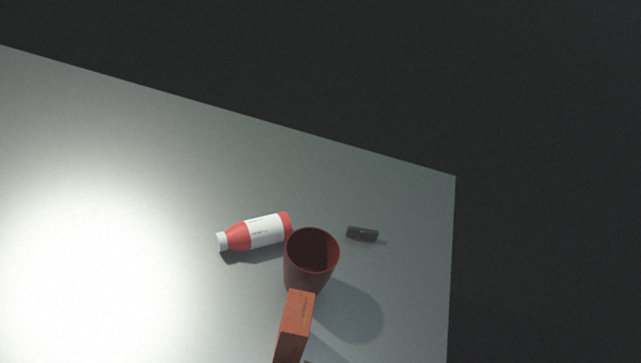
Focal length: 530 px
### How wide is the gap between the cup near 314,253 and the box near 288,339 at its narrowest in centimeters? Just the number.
3.2

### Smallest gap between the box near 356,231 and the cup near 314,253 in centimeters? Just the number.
9.0

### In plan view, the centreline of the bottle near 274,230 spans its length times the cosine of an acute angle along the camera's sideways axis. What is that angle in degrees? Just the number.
24

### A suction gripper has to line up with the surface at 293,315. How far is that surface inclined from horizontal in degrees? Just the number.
0

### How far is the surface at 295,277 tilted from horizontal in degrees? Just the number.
85

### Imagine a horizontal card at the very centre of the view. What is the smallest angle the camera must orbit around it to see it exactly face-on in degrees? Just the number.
43

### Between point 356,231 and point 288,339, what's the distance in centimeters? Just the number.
27.1

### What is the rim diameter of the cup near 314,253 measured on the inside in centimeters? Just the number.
7.8

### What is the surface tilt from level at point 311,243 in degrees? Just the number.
85

